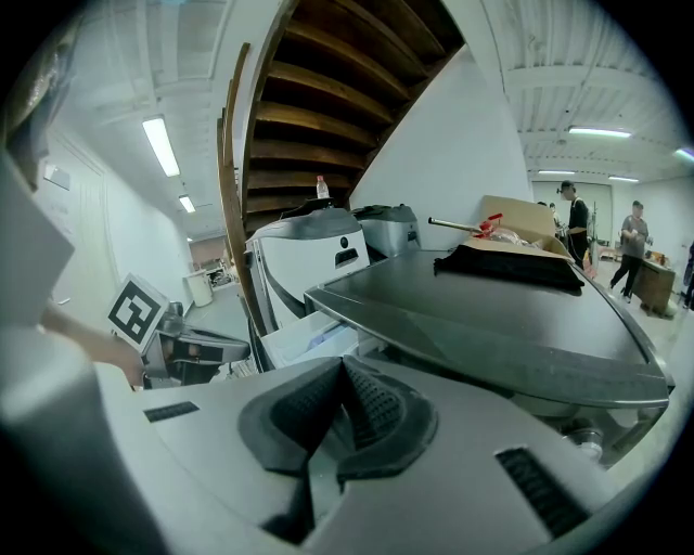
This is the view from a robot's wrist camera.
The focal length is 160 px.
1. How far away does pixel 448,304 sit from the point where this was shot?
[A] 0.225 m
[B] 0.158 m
A
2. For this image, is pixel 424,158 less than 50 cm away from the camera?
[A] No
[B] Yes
A
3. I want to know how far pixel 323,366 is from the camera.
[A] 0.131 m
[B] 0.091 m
B
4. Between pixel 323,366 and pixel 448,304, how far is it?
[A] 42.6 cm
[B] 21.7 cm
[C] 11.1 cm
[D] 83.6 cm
B
